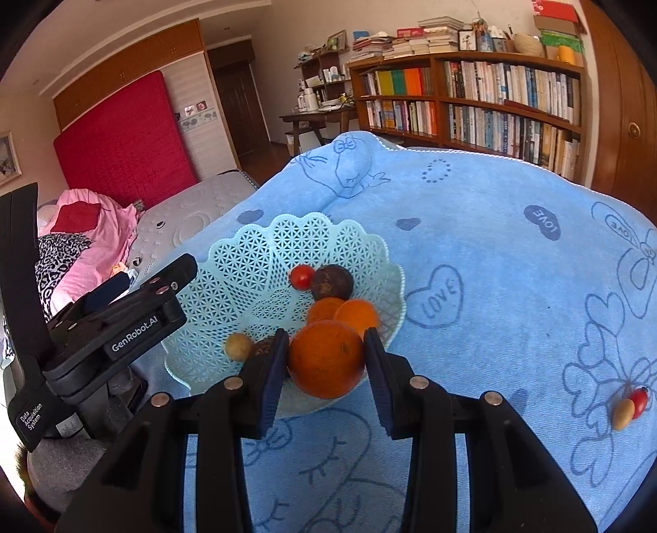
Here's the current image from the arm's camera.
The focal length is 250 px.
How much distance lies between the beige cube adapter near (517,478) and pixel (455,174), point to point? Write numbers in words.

not in frame

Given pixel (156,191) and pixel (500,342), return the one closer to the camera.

pixel (500,342)

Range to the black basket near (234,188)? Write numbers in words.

can't see any black basket

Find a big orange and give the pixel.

(327,359)

